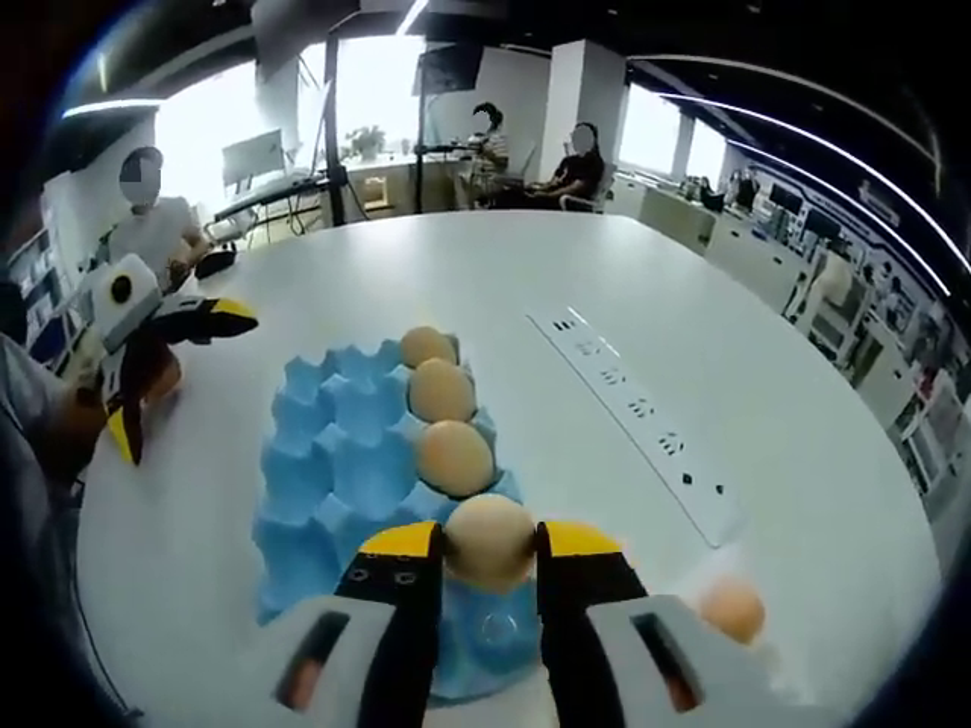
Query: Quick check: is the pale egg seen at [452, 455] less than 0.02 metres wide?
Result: No.
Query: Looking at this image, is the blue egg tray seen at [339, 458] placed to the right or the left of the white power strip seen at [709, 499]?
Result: left
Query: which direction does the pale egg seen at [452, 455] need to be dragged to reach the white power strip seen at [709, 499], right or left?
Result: right
